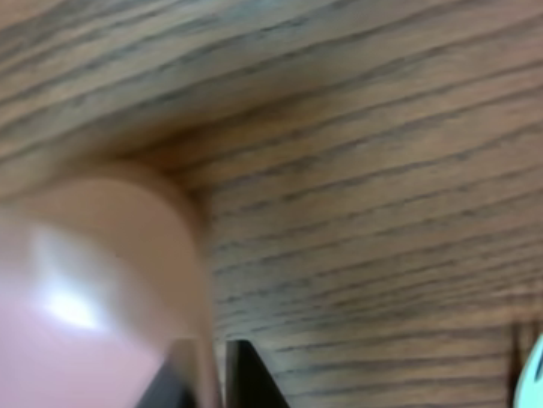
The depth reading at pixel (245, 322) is 161 mm.
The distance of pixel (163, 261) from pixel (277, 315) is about 42 mm.
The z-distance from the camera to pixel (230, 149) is 146 mm.
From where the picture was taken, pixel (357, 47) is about 140 mm away.
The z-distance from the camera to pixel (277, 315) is 161 mm.
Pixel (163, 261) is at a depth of 146 mm.
